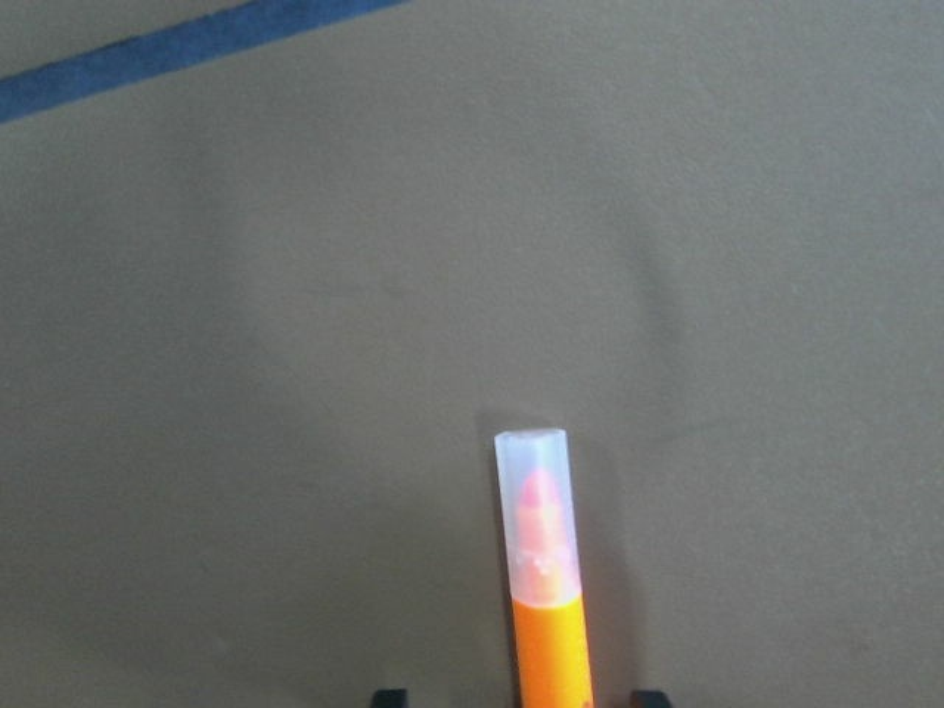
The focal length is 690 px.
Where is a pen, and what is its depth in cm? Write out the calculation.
Pixel: (533, 456)
Endpoints: (509, 573), (578, 566)
Apparent span = √((578 − 509)² + (573 − 566)²) = 69 px
Physical span ≈ 1.5 cm
Distance from the camera = focal length × physical span ÷ apparent span = 690 × 1.5 ÷ 69 = 15.0 cm
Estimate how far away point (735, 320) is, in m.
0.153
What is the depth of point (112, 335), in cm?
16.4
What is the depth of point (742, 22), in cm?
15.1
